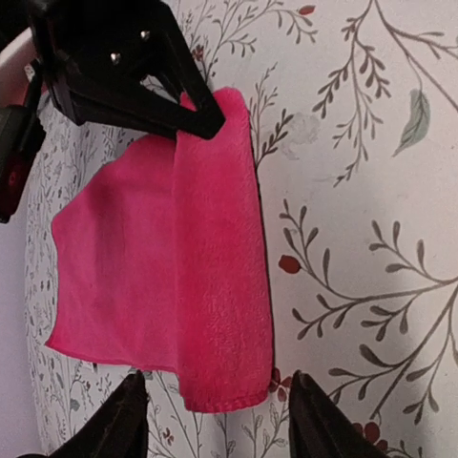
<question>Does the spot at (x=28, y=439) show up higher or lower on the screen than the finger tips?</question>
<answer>lower</answer>
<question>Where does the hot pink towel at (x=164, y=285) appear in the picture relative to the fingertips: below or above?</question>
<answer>above</answer>
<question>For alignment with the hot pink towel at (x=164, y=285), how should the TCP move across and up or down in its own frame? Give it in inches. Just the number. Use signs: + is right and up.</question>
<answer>-1.2, -0.9</answer>
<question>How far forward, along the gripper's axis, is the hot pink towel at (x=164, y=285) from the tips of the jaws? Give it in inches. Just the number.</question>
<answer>3.5</answer>
